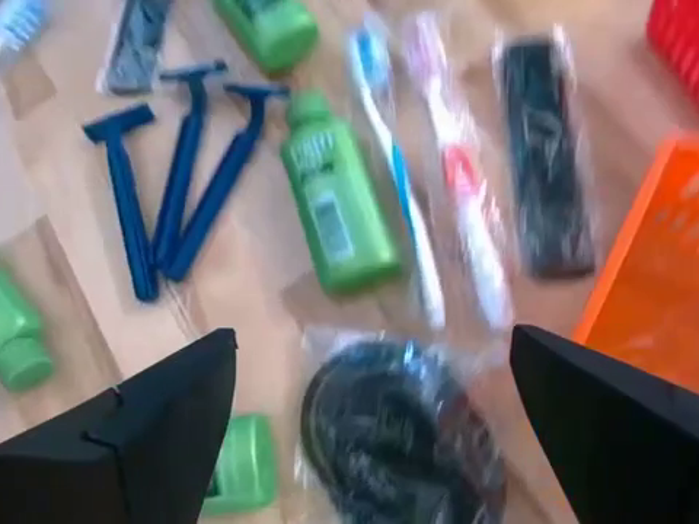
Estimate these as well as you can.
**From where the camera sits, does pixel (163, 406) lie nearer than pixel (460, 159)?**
yes

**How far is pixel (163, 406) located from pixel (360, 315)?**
15.4 cm or so.

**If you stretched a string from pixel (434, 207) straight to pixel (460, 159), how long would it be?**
About 2.6 cm, straight-line.

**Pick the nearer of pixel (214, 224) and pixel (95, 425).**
It looks like pixel (95, 425) is nearer.

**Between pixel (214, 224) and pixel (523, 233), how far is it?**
~15.1 cm

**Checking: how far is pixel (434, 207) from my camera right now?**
It's roughly 22.2 cm from the lens.

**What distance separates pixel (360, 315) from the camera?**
Somewhere near 22.0 cm.

